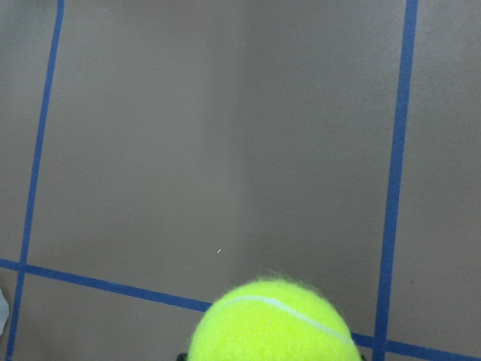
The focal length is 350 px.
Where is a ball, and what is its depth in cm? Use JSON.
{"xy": [269, 320], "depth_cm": 13.7}
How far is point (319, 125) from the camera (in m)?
0.333
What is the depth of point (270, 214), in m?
0.338
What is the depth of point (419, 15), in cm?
31.7
